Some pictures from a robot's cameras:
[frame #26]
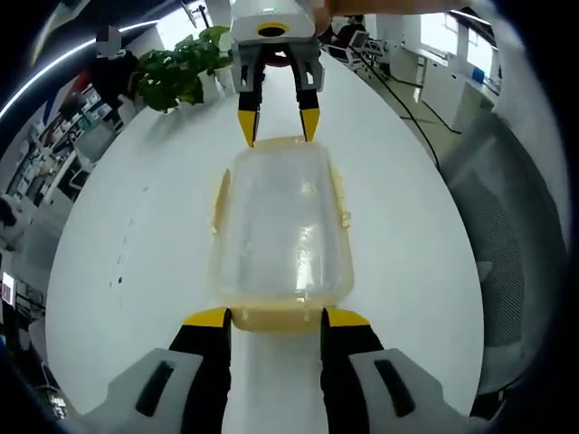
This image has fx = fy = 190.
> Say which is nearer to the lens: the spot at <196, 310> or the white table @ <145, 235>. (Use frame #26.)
It's the spot at <196, 310>.
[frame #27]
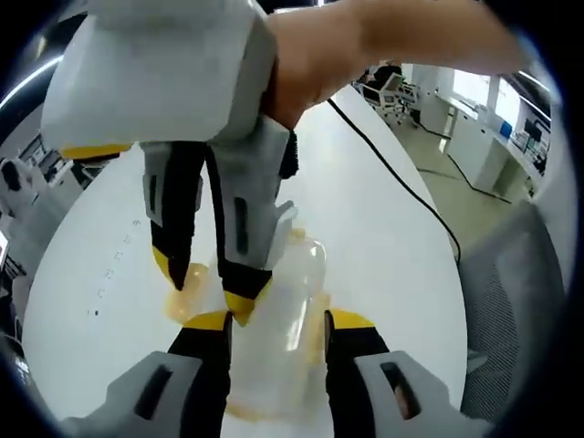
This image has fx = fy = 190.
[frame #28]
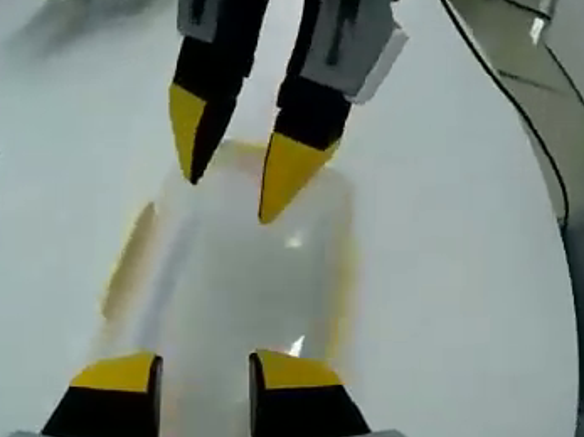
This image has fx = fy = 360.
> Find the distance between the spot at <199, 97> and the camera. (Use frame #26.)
Roughly 446 mm.
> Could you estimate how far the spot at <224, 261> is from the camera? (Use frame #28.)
I'd say 246 mm.
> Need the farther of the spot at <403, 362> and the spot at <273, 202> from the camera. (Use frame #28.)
The spot at <403, 362>, I'd say.
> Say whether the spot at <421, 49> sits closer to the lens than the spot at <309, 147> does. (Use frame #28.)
No
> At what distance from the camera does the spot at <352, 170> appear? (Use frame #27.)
357 mm or so.
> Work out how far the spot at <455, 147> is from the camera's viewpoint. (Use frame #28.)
301 mm from the camera.
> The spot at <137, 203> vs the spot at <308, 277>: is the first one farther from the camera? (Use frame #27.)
Yes
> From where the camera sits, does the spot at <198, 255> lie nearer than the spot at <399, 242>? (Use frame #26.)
No
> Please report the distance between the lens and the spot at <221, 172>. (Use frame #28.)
285 mm from the camera.
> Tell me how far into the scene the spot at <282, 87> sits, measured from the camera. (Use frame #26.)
487 mm.
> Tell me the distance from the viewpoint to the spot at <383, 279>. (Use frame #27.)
That's 216 mm.
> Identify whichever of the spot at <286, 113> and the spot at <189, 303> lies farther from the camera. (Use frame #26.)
The spot at <286, 113> is the more distant one.
